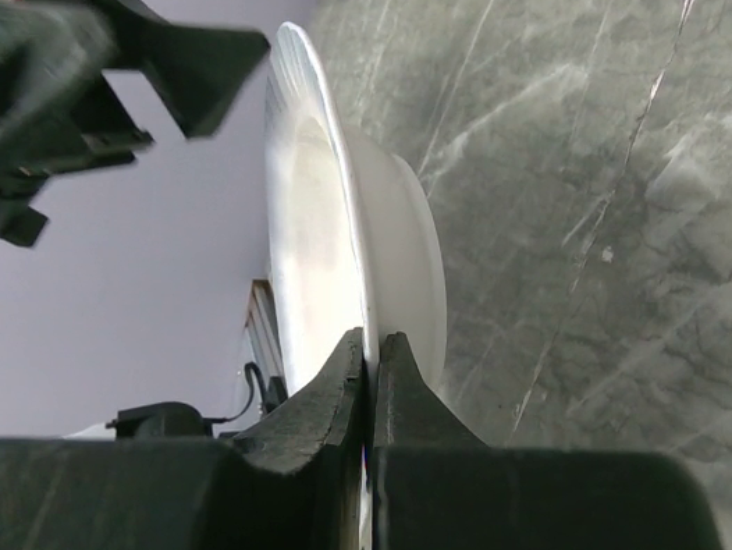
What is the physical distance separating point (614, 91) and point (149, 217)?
1.967 ft

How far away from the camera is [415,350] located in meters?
0.142

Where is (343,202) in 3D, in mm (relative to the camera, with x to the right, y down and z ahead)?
(-9, -30, 228)

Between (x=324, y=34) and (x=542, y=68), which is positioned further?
(x=324, y=34)

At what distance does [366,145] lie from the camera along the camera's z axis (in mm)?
156

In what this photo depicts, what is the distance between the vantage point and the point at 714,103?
0.498ft

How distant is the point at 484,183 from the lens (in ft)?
0.851

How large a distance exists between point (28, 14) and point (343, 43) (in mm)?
319

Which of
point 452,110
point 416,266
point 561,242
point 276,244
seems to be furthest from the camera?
point 452,110

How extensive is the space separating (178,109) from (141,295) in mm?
466

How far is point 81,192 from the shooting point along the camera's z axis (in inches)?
25.22

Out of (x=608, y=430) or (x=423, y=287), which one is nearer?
(x=423, y=287)

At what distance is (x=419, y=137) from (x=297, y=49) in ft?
0.534

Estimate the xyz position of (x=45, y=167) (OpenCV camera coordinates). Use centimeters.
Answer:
(-14.2, -4.7, 24.8)

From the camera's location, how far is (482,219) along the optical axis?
10.23 inches

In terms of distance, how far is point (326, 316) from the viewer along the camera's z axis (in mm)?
251

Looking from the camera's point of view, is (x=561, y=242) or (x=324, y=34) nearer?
(x=561, y=242)

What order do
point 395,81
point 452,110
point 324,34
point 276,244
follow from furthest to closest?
1. point 324,34
2. point 395,81
3. point 452,110
4. point 276,244

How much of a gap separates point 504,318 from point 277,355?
1.347 feet

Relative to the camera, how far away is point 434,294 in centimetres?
15.4

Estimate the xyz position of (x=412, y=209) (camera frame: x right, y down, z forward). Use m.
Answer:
(0.014, -0.019, 0.157)

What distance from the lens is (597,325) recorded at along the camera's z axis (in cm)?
18.7

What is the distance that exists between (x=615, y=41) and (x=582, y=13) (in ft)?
0.083
